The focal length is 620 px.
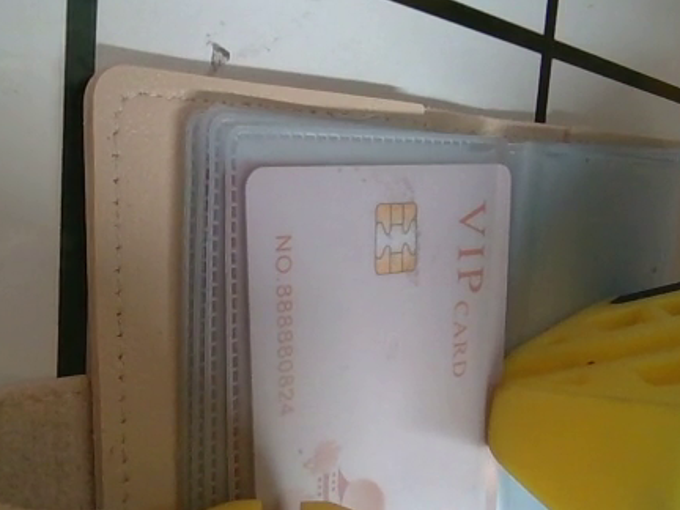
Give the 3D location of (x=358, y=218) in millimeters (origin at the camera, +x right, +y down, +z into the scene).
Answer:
(3, -6, 98)

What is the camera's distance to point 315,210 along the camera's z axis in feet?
0.31

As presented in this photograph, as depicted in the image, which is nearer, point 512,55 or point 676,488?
point 676,488

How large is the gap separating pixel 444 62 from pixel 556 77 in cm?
3.6

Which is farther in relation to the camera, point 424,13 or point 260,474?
point 424,13

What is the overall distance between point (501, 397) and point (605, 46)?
0.294 ft

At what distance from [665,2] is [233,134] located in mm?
137

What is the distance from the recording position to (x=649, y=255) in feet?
0.54

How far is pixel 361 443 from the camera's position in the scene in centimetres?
10.1

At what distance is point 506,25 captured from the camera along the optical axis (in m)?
0.13

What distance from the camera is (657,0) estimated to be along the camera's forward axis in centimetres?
16.8

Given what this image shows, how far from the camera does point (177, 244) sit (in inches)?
3.31

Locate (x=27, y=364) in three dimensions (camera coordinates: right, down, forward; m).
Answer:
(-0.041, 0.014, 0.077)

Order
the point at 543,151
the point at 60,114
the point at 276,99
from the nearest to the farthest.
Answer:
1. the point at 60,114
2. the point at 276,99
3. the point at 543,151

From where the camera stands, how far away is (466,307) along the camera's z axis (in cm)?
11.4

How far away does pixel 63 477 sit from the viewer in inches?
3.07

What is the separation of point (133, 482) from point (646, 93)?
155 millimetres

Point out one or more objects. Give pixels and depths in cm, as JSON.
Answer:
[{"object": "open tan folding card holder", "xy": [136, 315], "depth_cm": 8.2}]
